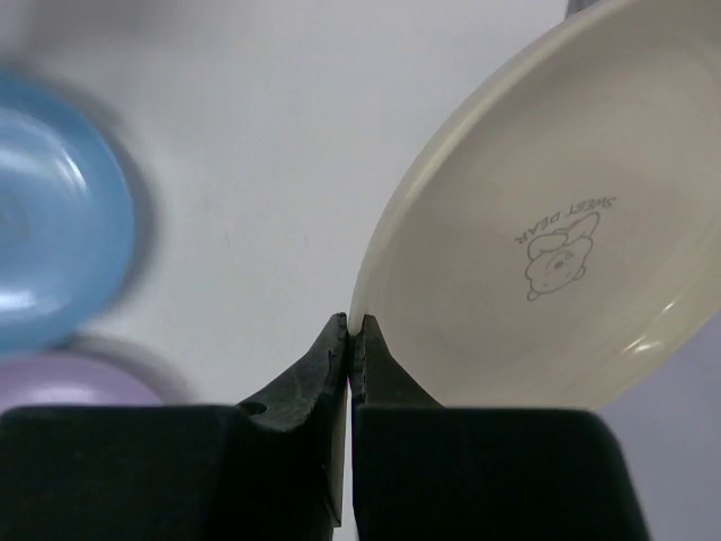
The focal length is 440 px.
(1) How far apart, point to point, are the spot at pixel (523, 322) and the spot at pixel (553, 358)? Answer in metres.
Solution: 0.038 metres
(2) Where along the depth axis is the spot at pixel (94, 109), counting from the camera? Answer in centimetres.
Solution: 32.3 centimetres
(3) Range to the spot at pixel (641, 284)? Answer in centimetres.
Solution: 20.4 centimetres
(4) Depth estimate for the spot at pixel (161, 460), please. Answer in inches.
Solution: 1.2 inches
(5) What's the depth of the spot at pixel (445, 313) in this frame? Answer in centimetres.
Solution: 16.9 centimetres
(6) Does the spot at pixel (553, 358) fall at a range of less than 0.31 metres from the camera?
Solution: yep
